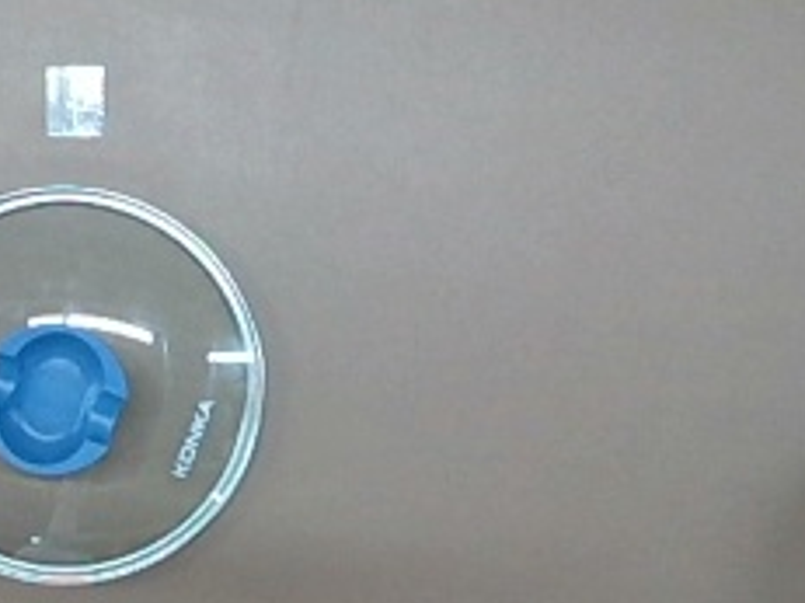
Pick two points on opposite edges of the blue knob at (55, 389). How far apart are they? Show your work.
Real size ≈ 6.0 cm
Opposite edges: (25, 473), (76, 332)
Apparent size = sqrt((76 - 25)^2 + (473 - 332)^2) = 150 px
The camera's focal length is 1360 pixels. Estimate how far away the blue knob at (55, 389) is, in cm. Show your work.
Distance from the camera = focal length * real size / apparent size = 1360 * 6.0 / 150 = 54.4 cm
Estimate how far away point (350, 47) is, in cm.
57.7
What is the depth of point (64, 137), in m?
0.579
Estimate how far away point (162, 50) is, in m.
0.576
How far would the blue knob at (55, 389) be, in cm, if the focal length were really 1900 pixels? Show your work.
Distance from the camera = focal length * real size / apparent size = 1900 * 6.0 / 150 = 76.0 cm
